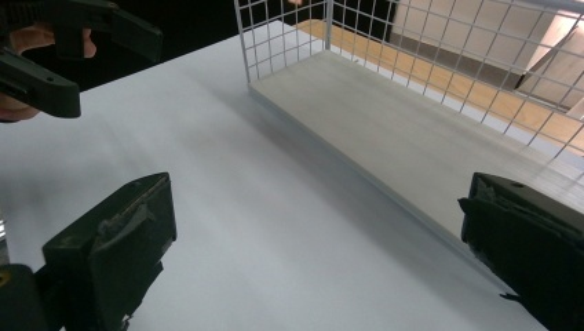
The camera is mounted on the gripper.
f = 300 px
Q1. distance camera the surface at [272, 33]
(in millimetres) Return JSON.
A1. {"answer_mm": 556}

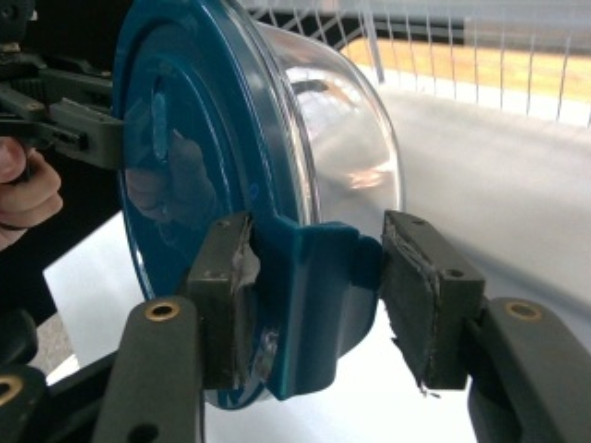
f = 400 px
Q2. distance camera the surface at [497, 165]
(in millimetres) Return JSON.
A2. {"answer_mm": 346}

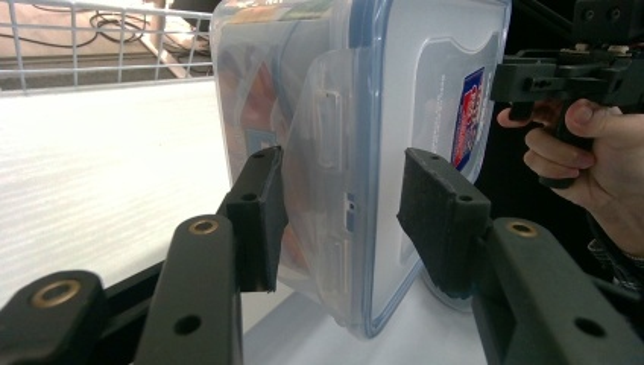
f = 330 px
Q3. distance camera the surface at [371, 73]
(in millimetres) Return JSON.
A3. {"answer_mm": 97}

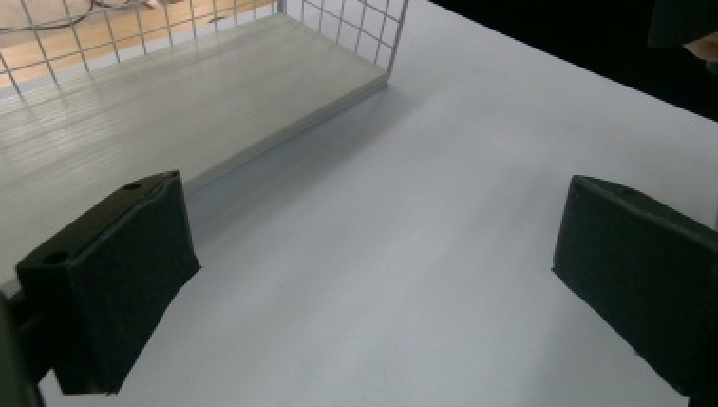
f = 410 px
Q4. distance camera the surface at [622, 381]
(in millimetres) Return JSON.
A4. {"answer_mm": 239}

